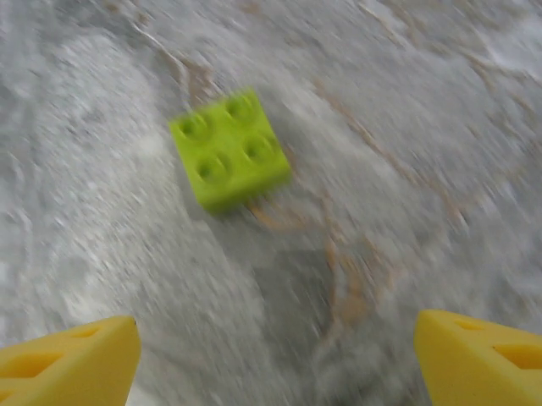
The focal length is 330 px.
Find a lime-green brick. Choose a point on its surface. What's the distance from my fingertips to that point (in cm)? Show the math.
Where the fingertips would meet: pixel (275, 328), depth ≈ 9.3 cm
Lime-green brick: pixel (234, 160), depth ≈ 10.6 cm
Forward = object depth - fingertip depth = 10.6 - 9.3 = 1.3 cm
Right of the fingertips ≈ -1.3 cm
Down from the fingertips ≈ -4.9 cm
Total distance = √(forward² + right² + down²) = √(1.3² + (-1.3)² + (-4.9)²) = 5.2 cm
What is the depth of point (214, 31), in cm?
14.1
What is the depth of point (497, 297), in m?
0.111
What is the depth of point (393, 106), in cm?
12.9
